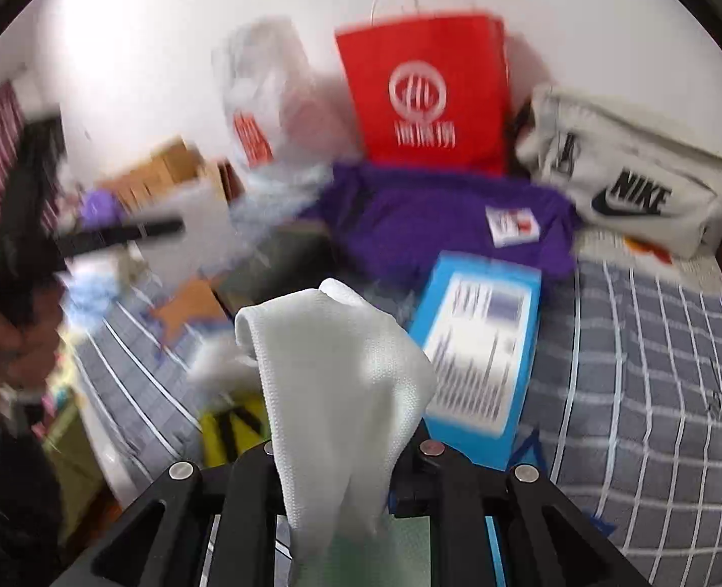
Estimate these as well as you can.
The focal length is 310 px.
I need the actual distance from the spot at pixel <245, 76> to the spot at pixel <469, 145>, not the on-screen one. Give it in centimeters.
35.6 cm
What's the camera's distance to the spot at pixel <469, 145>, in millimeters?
382 mm
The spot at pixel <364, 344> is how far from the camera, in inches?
3.8 in
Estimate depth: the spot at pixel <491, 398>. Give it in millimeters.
161 mm
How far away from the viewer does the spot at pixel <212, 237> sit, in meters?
0.230 m
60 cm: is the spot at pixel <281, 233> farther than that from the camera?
No
